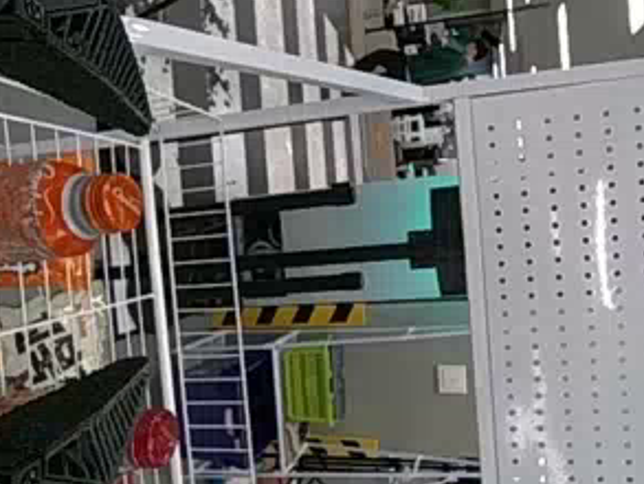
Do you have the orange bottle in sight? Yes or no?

Yes

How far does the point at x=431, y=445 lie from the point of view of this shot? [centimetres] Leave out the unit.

209

